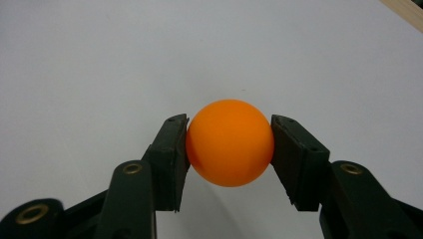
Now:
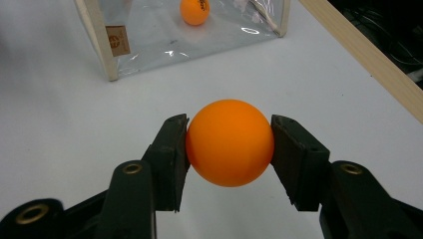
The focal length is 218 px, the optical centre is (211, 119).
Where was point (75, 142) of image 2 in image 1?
[11, 50]
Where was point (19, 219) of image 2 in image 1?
on the gripper
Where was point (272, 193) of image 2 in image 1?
[243, 86]
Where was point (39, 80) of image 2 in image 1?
out of view
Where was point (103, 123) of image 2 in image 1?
[44, 31]
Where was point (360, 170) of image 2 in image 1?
on the gripper
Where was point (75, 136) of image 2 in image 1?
[10, 45]
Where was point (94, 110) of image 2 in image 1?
[31, 18]
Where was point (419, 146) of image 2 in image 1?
[397, 37]
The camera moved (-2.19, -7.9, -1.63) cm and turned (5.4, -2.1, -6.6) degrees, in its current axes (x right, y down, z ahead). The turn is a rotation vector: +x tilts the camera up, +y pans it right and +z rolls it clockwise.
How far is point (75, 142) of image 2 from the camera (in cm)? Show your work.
Match in image 1: (11, 50)
Lens distortion: small
With the camera's turn undone = (11, 50) rotated by (-5.4, 2.1, 6.6) degrees = (38, 53)
Parallax in y = 53 - 142 = -89 px
Pixels from centre = 53 - 119 = -66 px
Depth = (focal length * move down - pixels from centre * move ahead) / parallax = (218 * (-7.9) - (-66) * (-1.63)) / (-89) = (-1722.2 - 107.58) / (-89) = -1829.78 / (-89) = 20.6 cm
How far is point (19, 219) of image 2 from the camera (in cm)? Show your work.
Match in image 1: it moves with the camera, so can't triangulate
Estimated depth ≈ 4.9 cm
